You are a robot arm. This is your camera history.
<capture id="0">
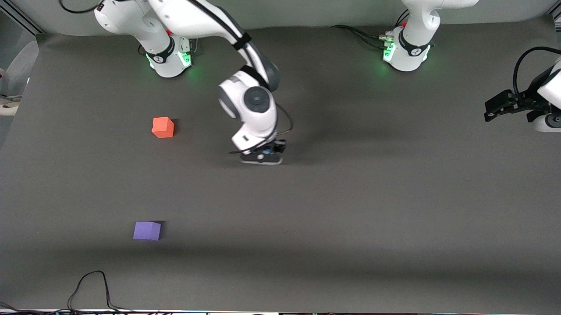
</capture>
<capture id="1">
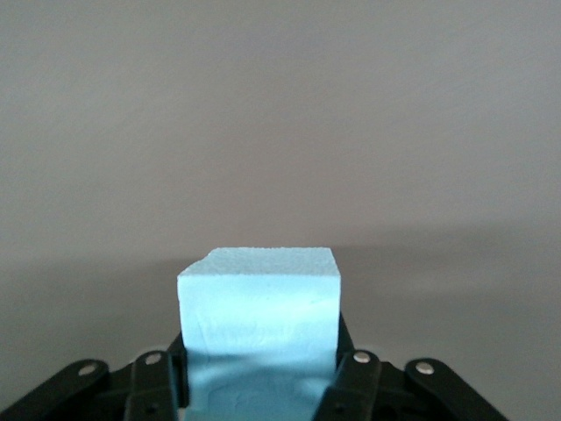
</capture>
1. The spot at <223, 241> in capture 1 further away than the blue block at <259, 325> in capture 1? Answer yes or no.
Yes.
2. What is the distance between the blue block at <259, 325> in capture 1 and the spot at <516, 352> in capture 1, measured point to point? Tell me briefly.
They're about 0.271m apart.
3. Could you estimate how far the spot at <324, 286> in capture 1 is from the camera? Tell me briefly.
Roughly 0.112m from the viewpoint.
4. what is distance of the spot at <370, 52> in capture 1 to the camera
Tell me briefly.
The spot at <370, 52> in capture 1 sits about 0.240m away.
